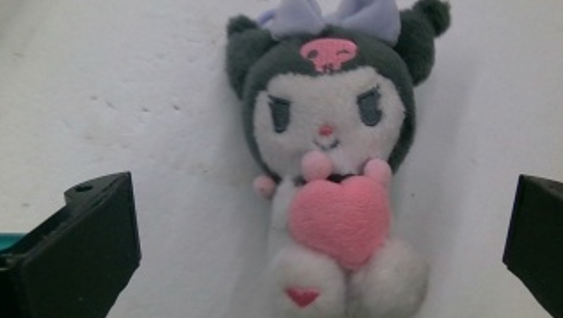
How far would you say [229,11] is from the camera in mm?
196

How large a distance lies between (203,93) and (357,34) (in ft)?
0.258

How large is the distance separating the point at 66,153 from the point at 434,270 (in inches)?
6.48

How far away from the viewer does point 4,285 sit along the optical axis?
5.3 cm

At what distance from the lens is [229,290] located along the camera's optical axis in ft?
0.496

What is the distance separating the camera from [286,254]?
0.353 ft

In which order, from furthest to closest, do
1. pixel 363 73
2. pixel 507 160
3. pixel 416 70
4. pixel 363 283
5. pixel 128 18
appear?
pixel 128 18, pixel 507 160, pixel 416 70, pixel 363 73, pixel 363 283

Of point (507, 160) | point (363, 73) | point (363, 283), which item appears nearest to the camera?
point (363, 283)

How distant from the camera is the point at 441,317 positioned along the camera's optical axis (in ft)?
0.482

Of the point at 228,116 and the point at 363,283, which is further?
the point at 228,116

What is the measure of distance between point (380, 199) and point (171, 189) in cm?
9.4

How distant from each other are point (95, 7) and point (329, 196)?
0.165 metres

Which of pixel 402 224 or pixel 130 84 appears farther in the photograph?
pixel 130 84

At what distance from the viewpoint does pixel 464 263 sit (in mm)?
154

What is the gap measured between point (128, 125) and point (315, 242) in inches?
4.40

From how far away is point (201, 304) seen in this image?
15.0cm

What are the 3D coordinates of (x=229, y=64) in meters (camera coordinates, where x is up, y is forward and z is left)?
(0.039, 0.159, 0.021)

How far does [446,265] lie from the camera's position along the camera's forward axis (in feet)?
0.504

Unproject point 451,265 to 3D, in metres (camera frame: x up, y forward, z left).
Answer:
(-0.043, 0.153, -0.069)

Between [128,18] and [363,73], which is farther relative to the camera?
[128,18]

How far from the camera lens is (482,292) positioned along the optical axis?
150 millimetres

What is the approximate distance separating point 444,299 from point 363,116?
0.273 feet

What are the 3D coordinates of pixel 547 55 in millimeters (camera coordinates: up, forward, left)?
(50, 185, -129)
